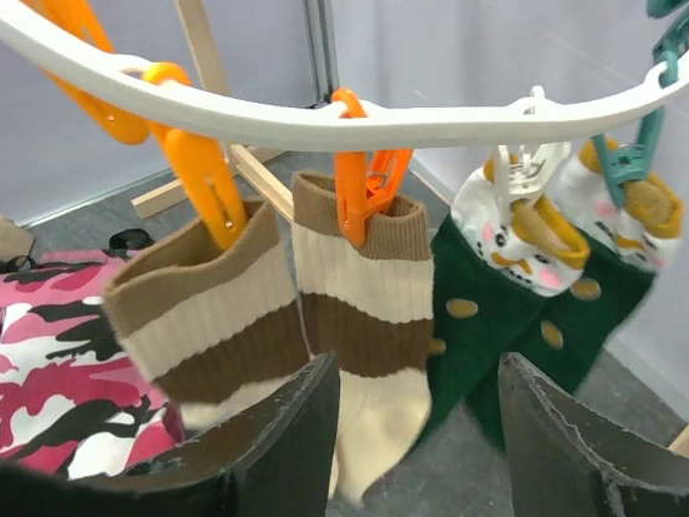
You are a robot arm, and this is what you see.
How far ahead of your fingertips is the striped sock at (230,313), counting only the way the gripper faces (centimeters)?
=> around 4.7 centimetres
What's the horizontal offset of the striped sock at (230,313) from the tool tip in this view (centimeters)?
=> left: 7.4 centimetres
